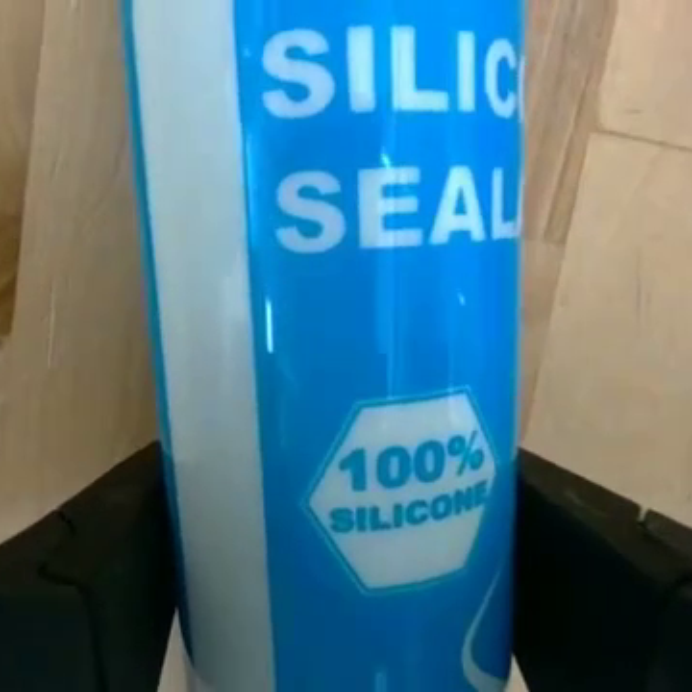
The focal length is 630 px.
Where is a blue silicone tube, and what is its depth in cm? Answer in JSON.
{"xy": [329, 108], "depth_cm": 6.3}
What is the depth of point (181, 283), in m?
0.069
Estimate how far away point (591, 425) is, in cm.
11.9
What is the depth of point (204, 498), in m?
0.073
